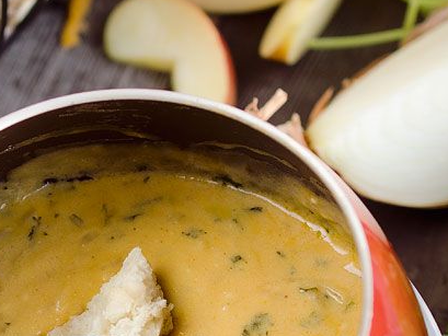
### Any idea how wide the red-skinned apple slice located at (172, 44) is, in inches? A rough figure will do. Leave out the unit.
1

